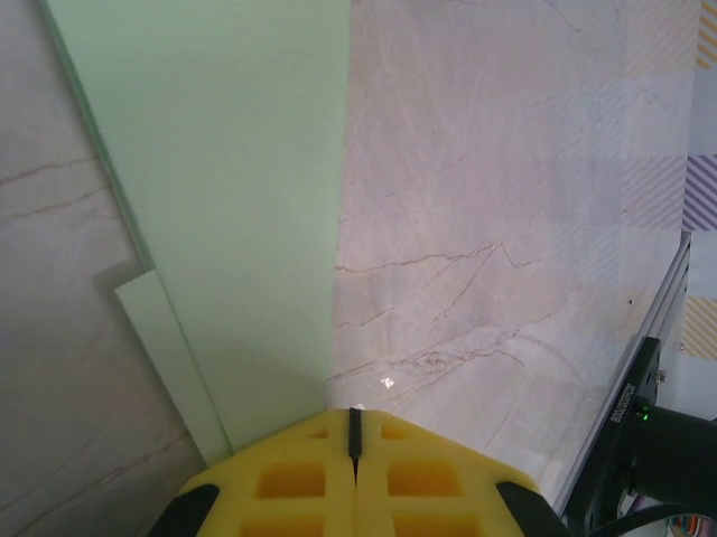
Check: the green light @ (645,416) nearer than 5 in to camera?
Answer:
No
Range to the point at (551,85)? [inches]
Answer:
6 in
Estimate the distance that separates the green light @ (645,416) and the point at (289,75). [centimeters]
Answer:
34 cm
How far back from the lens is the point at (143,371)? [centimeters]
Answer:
6 cm
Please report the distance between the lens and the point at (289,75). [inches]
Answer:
3 in
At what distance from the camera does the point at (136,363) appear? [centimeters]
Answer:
6 cm
